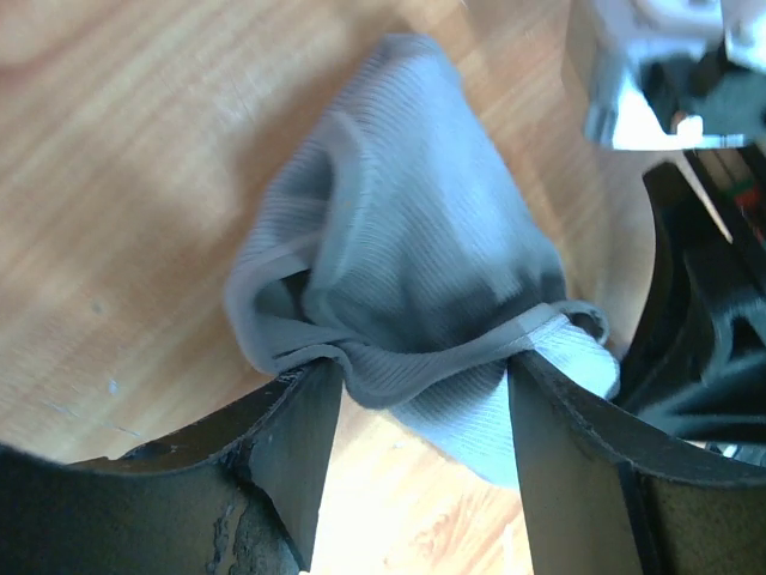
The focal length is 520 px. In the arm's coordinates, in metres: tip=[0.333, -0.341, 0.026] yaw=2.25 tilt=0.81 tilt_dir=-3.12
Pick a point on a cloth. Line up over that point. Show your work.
Cloth: at (397, 278)
Going straight down, the gripper lands at: (422, 353)
Offset right in the picture ~ -0.008 m
Offset up in the picture ~ 0.023 m
Picture right, in the arm's axes = (cos(yaw), sin(yaw)) = (cos(2.25), sin(2.25)) = (-0.628, 0.778)
Picture up, in the arm's axes = (-sin(yaw), cos(yaw)) = (-0.778, -0.628)
Move = offset right * picture right + offset up * picture up = -0.008 * (-0.628, 0.778) + 0.023 * (-0.778, -0.628) = (-0.013, -0.021) m
Target = tip + move = (0.333, -0.341) + (-0.013, -0.021) = (0.320, -0.362) m
Distance to move = sqrt((-0.013)**2 + (-0.021)**2) = 0.025 m
Lined up before moving (within 0.02 m)? 0.025 >= 0.02, so no
